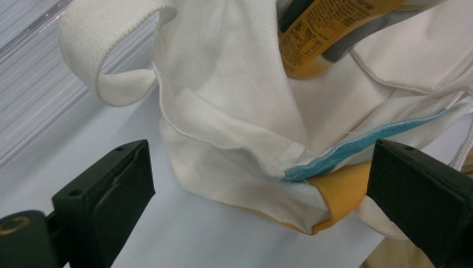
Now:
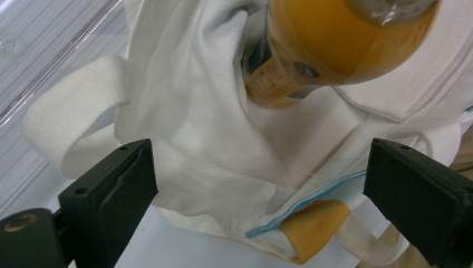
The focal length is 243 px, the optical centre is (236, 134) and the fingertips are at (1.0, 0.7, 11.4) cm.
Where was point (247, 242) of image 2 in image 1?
[264, 212]
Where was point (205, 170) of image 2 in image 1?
[232, 122]
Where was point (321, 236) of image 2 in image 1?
[355, 194]
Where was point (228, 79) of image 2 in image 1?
[269, 20]
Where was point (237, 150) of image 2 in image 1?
[268, 102]
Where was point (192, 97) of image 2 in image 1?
[224, 47]
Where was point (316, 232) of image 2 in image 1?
[350, 189]
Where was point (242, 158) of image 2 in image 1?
[273, 111]
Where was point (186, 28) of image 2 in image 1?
out of view
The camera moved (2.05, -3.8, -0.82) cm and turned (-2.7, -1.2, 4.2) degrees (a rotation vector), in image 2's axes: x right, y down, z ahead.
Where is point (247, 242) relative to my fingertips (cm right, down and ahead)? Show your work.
Same point in image 1: (264, 212)
Lens distortion: small
With the camera's turn undone = (264, 212) rotated by (2.7, 1.2, -4.2) degrees = (274, 197)
Disparity in y = 197 - 242 = -45 px
Pixels from centre = 197 - 134 = 63 px
Depth = (focal length * move down - pixels from centre * move ahead) / disparity = (243 * (-3.8) - 63 * (-0.82)) / (-45) = (-923.4 - (-51.66)) / (-45) = -871.74 / (-45) = 19.4 cm
Right of the camera = (x - centre x) * depth / focal length = (247 - 236) * 19.4 / 243 = 0.9 cm
Down from the camera = (y - centre y) * depth / focal length = (242 - 134) * 19.4 / 243 = 8.6 cm
Offset = (right, down, depth) - fingertips = (0.9, 8.6, 19.4) - (1.0, 0.7, 11.4) = (-0.1, 7.9, 8.0) cm
Is that point where the fingertips would close? no
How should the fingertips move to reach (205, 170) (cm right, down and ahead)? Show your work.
Same point in image 1: (232, 122)
Lens distortion: small
With the camera's turn undone = (232, 122) rotated by (2.7, 1.2, -4.2) degrees = (236, 111)
Disparity in y = 111 - 170 = -59 px
Pixels from centre = 111 - 134 = -23 px
Depth = (focal length * move down - pixels from centre * move ahead) / disparity = (243 * (-3.8) - (-23) * (-0.82)) / (-59) = (-923.4 - 18.86) / (-59) = -942.26 / (-59) = 16.0 cm
Right of the camera = (x - centre x) * depth / focal length = (205 - 236) * 16.0 / 243 = -2.0 cm
Down from the camera = (y - centre y) * depth / focal length = (170 - 134) * 16.0 / 243 = 2.4 cm
Offset = (right, down, depth) - fingertips = (-2.0, 2.4, 16.0) - (1.0, 0.7, 11.4) = (-3.0, 1.7, 4.6) cm
Is that point where the fingertips would close? no
